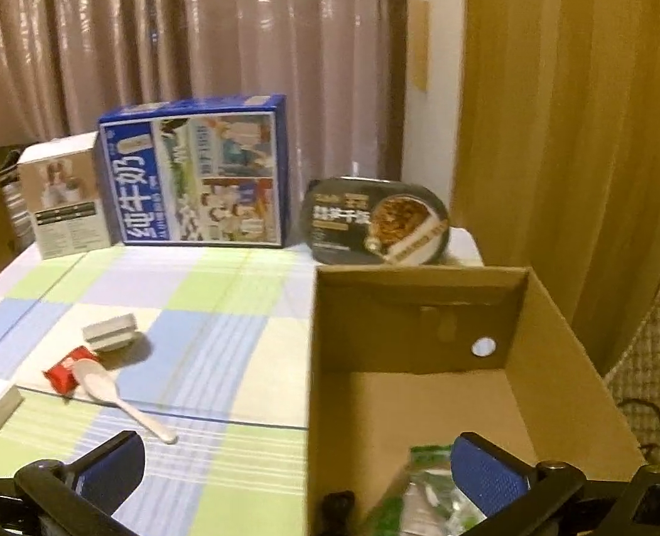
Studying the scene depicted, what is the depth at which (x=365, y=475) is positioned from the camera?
381 mm

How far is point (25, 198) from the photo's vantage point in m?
0.651

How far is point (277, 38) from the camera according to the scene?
4.628ft

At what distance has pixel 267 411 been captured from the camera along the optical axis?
44.8 centimetres

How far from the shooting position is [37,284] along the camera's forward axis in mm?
647

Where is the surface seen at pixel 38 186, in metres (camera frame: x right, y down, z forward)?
(-0.466, -0.145, 0.651)

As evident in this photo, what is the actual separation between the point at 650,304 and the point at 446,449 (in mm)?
773

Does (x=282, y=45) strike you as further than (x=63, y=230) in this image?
Yes

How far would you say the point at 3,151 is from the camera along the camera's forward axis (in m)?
1.426

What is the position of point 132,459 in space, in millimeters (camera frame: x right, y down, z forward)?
(-50, 48, 104)

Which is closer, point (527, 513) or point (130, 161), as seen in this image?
point (527, 513)

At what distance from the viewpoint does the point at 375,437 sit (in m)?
0.419

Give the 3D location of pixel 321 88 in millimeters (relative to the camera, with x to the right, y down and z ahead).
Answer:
(-22, -597, 1486)

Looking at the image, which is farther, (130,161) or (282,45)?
(282,45)

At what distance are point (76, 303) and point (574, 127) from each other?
836 millimetres

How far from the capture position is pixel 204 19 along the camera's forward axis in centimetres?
137.1

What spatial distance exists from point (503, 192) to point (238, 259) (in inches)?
18.00

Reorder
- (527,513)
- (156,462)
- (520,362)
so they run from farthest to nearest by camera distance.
(520,362)
(156,462)
(527,513)

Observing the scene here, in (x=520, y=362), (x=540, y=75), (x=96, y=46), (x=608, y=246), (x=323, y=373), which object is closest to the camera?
(x=520, y=362)

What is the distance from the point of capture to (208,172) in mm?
673

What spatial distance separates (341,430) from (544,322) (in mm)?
216

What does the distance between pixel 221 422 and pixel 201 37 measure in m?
1.369

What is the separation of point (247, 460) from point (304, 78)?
1.344 meters
